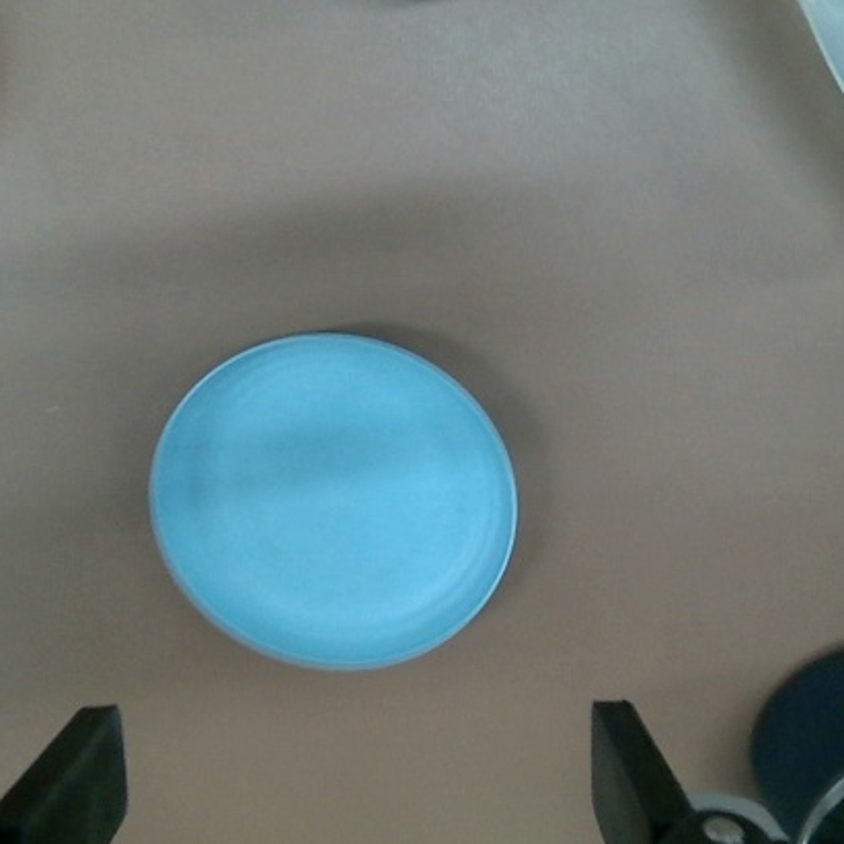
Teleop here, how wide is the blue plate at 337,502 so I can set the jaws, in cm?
That'd be about 20.6 cm.
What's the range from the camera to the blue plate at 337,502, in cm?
Its depth is about 45.1 cm.
